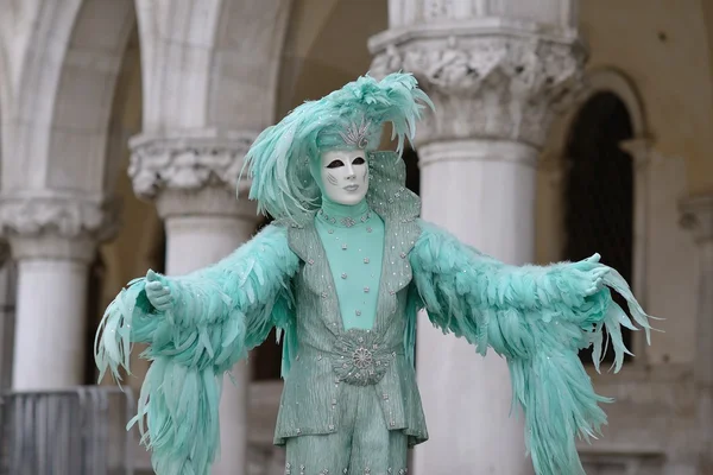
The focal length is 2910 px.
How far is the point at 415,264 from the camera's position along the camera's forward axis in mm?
8195

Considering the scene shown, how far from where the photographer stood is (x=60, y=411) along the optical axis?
18.1 m

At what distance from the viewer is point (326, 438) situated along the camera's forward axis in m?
7.90

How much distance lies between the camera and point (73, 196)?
19346 mm

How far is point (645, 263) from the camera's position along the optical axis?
1939 cm

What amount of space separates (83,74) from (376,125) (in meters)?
11.4

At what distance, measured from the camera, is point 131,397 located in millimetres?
16883

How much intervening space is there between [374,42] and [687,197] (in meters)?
6.27

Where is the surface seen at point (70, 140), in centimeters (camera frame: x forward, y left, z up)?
(1949, 191, 65)

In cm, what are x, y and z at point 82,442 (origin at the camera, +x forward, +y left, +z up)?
(1811, 171, -128)

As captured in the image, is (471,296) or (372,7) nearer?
(471,296)

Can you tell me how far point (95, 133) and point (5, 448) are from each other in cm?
225

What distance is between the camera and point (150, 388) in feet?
24.7

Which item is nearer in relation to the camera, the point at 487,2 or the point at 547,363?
the point at 547,363

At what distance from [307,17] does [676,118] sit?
128 inches

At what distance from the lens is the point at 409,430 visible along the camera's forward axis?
8006 millimetres

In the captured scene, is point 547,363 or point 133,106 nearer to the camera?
point 547,363

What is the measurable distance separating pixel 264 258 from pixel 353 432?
0.54 m

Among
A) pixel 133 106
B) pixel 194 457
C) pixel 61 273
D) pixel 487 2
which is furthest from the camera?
pixel 133 106

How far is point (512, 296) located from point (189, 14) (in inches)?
337

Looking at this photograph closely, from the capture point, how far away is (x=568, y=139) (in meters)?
20.6

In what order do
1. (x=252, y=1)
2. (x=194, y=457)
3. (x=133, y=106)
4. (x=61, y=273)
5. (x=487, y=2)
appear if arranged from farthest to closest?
1. (x=133, y=106)
2. (x=61, y=273)
3. (x=252, y=1)
4. (x=487, y=2)
5. (x=194, y=457)

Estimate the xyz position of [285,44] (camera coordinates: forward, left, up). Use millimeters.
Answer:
(16799, 408, 1115)
